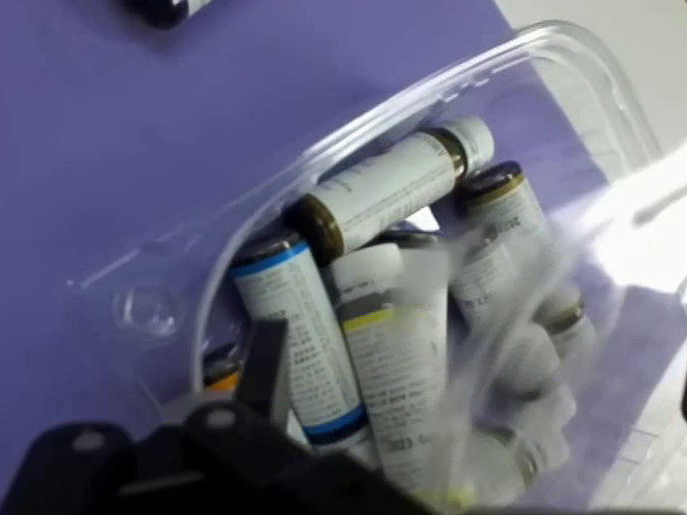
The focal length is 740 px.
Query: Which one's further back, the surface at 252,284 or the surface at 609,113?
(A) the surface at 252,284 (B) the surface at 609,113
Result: (B) the surface at 609,113
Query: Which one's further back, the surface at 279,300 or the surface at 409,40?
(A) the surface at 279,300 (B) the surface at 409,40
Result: (B) the surface at 409,40
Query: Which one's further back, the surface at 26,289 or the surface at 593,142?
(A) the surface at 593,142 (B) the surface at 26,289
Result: (A) the surface at 593,142
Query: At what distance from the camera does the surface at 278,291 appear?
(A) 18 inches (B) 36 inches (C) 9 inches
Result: (C) 9 inches
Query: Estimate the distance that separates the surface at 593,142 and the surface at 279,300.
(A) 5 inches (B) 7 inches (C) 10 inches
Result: (B) 7 inches
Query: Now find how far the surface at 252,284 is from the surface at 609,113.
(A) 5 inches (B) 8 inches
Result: (B) 8 inches
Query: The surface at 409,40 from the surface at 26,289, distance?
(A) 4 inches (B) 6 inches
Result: (B) 6 inches
